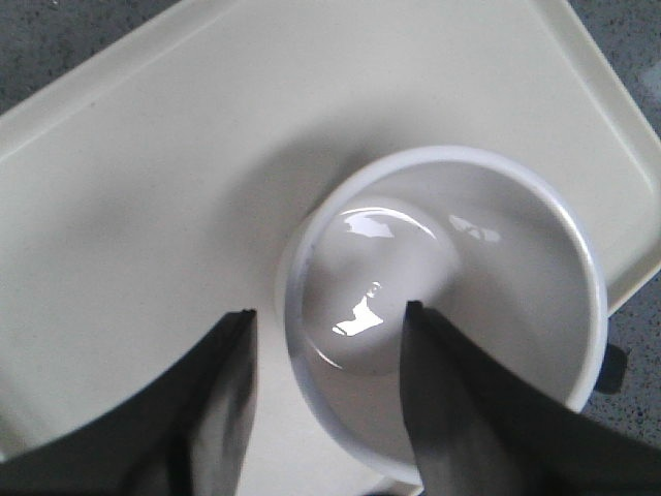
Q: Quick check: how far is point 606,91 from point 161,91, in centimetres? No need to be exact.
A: Approx. 21 cm.
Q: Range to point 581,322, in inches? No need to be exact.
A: Approx. 6 in.
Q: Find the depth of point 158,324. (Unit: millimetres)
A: Approx. 209 mm.
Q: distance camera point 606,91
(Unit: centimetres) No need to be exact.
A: Approx. 25 cm.
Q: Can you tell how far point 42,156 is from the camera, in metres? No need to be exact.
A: Approx. 0.20 m.
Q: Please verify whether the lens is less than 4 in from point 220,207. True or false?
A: False.
